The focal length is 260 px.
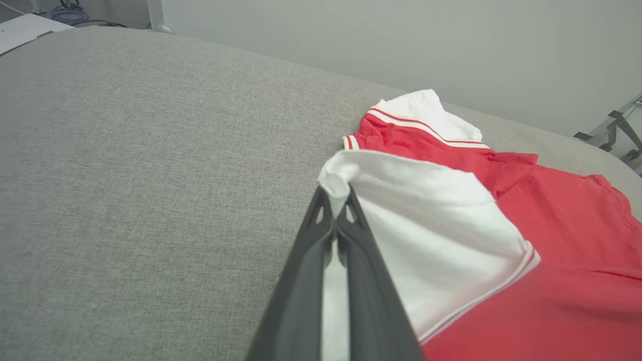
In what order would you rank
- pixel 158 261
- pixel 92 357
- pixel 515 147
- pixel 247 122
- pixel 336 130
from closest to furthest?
pixel 92 357
pixel 158 261
pixel 247 122
pixel 336 130
pixel 515 147

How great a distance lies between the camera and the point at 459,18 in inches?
19.58

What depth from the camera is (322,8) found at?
0.500m

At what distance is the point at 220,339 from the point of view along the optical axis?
0.143 meters

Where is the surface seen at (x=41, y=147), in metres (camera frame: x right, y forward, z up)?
(-0.209, 0.182, 0.024)

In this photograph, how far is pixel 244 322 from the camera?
15.1 cm

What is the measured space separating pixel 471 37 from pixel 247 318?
25.63 inches

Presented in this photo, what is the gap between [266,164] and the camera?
0.719ft

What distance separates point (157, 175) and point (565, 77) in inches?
33.60

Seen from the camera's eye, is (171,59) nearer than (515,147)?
Yes

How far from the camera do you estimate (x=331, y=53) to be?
569 millimetres

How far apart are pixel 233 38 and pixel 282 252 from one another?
0.552m

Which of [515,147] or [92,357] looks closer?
[92,357]

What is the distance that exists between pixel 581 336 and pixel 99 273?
1.147ft

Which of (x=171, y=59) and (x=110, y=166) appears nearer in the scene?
(x=110, y=166)

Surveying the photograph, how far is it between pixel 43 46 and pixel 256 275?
14.05 inches

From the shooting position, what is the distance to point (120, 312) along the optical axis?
0.138 m

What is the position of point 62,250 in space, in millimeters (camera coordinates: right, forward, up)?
(-153, 147, -42)

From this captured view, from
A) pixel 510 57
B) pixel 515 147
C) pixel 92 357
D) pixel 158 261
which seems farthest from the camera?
pixel 510 57

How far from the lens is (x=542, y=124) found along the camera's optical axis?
69.7cm

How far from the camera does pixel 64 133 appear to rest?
19.3cm

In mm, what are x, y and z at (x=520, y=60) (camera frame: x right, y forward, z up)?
(456, 557, 274)

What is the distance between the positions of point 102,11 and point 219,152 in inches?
50.02
